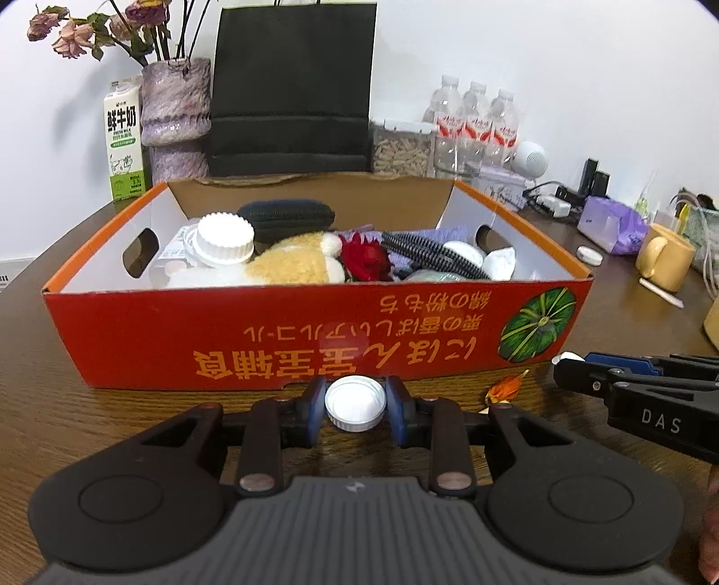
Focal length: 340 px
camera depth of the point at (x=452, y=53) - 51 cm
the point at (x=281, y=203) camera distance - 23 cm
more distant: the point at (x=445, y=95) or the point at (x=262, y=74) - The point at (x=445, y=95)
